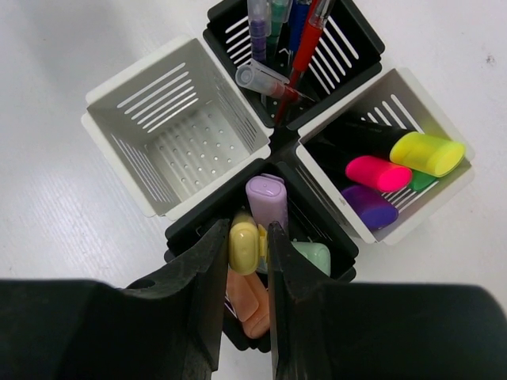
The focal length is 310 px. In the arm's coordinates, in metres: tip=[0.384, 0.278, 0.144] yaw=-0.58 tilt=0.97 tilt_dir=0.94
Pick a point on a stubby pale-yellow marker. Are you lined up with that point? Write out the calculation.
Stubby pale-yellow marker: at (243, 246)
Spot straight below the gripper: (248, 227)
Error right in the image ≈ -0.003 m
Error up in the image ≈ -0.009 m
Image right, in the arm's axes = (cos(yaw), sin(yaw)) = (cos(-0.58), sin(-0.58)) = (0.836, -0.548)
Image up, in the arm's axes = (-sin(yaw), cos(yaw)) = (0.548, 0.836)
Move = error right × image right + error up × image up = -0.003 × (0.836, -0.548) + (-0.009) × (0.548, 0.836) = (-0.007, -0.006) m
Target = tip + move = (0.384, 0.278) + (-0.007, -0.006) = (0.377, 0.272) m
Distance to move = √((-0.007)² + (-0.006)²) = 0.009 m
Lined up (within 0.02 m)? 0.009 < 0.02, so yes
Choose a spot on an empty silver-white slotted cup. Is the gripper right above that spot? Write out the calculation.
Empty silver-white slotted cup: at (170, 88)
Spot straight below the gripper: (248, 227)
Error right in the image ≈ -0.052 m
Error up in the image ≈ 0.092 m
Image right, in the arm's axes = (cos(yaw), sin(yaw)) = (cos(-0.58), sin(-0.58)) = (0.836, -0.548)
Image up, in the arm's axes = (-sin(yaw), cos(yaw)) = (0.548, 0.836)
Move = error right × image right + error up × image up = -0.052 × (0.836, -0.548) + 0.092 × (0.548, 0.836) = (0.007, 0.105) m
Target = tip + move = (0.384, 0.278) + (0.007, 0.105) = (0.391, 0.383) m
Distance to move = √(0.007² + 0.105²) = 0.105 m
Lined up (within 0.02 m)? 0.105 ≥ 0.02, so no
